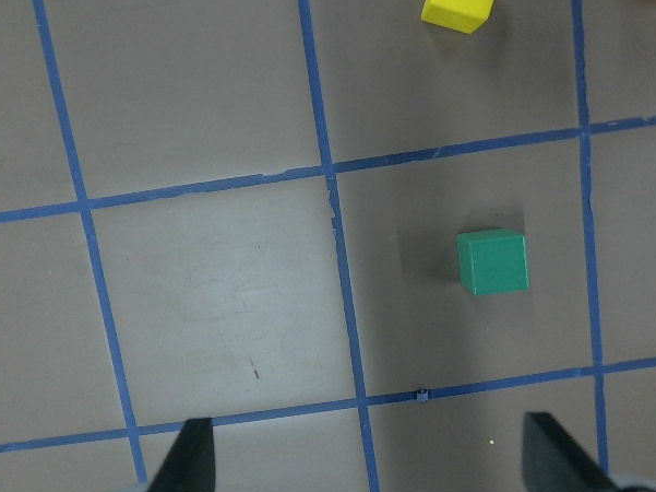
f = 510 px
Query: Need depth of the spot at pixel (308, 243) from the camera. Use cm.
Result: approximately 49.1 cm
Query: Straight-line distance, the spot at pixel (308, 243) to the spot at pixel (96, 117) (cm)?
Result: approximately 23.1 cm
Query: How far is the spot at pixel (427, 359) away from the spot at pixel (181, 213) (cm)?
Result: approximately 28.2 cm
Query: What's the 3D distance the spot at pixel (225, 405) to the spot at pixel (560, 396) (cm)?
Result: approximately 34.1 cm
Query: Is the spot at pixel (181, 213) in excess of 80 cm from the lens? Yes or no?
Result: no
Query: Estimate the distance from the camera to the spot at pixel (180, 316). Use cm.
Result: approximately 50.4 cm
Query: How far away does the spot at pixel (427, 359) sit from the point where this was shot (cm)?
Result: approximately 51.0 cm
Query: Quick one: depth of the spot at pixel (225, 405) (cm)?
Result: approximately 51.9 cm
